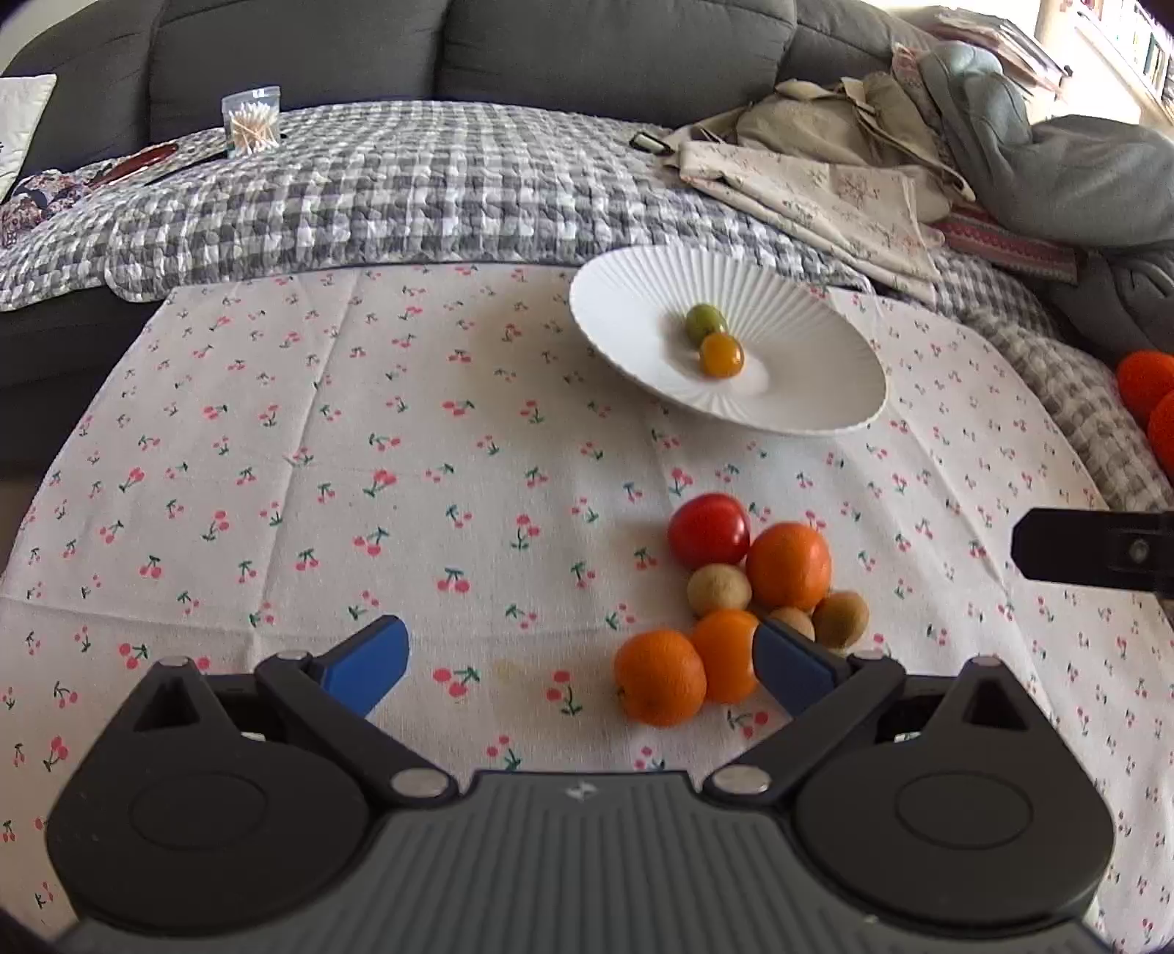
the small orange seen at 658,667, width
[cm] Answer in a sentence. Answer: A gripper closing on the small orange seen at 658,667 needs an opening of about 3 centimeters.
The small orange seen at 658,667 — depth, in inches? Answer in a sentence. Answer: The depth of the small orange seen at 658,667 is 7 inches.
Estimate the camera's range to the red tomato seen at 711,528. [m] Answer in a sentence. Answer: The red tomato seen at 711,528 is at a depth of 0.23 meters.
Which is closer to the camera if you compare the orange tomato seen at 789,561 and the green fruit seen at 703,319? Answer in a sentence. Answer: Checking the orange tomato seen at 789,561 against the green fruit seen at 703,319, the one with less depth is the orange tomato.
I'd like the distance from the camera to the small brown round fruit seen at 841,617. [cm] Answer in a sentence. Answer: The distance between the lens and the small brown round fruit seen at 841,617 is 21 centimeters.
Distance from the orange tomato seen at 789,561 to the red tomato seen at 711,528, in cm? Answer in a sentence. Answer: The vector from the red tomato seen at 711,528 to the orange tomato seen at 789,561 has a length of 4 centimeters.
